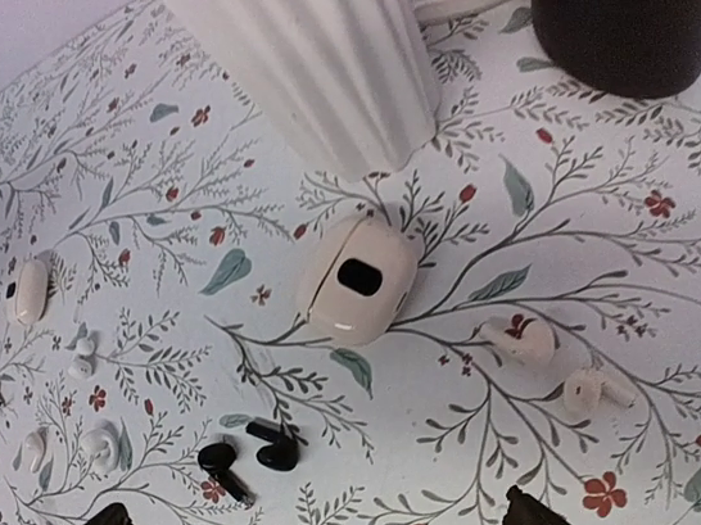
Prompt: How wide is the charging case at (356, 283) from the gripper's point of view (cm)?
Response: 4.3

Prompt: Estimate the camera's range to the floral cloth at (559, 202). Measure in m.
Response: 0.170

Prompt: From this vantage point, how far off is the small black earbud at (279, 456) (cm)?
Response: 18.4

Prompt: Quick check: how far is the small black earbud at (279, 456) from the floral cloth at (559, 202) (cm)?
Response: 16.7

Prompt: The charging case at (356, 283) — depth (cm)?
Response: 17.5

